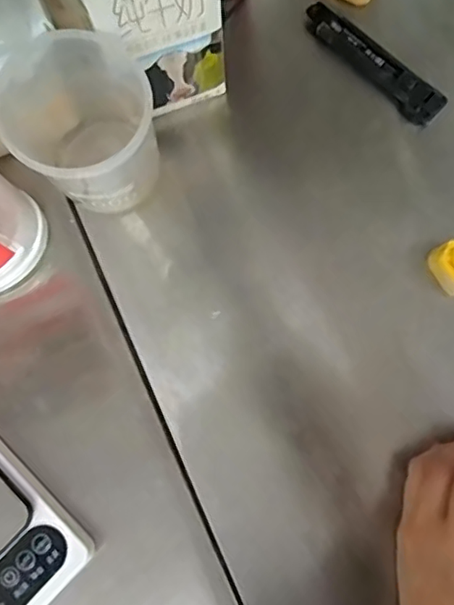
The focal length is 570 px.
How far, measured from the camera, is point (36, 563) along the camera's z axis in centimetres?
43.4

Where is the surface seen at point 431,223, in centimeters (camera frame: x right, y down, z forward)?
(18.0, -7.0, 48.5)

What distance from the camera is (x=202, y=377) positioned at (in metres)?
0.48

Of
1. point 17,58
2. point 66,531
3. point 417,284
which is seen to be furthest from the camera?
point 417,284

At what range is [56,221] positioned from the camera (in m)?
0.49

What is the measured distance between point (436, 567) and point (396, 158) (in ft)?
1.06

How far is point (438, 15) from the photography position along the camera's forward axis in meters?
0.50

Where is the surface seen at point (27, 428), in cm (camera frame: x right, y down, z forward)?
(-15.5, 9.8, 46.7)

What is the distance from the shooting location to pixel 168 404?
1.546 ft

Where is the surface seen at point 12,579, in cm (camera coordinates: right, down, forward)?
(-15.0, 19.5, 43.2)

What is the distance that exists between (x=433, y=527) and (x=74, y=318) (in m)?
0.31

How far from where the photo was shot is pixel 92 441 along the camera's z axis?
460 millimetres

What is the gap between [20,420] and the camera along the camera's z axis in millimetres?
468

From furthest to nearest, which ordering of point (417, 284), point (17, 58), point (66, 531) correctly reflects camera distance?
1. point (417, 284)
2. point (66, 531)
3. point (17, 58)

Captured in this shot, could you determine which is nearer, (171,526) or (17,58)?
(17,58)

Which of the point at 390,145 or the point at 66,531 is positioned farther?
the point at 390,145

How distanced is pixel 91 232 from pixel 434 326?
0.30 m

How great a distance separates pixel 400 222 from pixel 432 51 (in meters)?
0.16

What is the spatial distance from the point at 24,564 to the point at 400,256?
37.7 cm

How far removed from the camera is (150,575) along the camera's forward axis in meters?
0.45

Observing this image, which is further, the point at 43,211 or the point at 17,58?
the point at 43,211

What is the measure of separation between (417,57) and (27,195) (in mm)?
362

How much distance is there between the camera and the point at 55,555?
0.43 metres
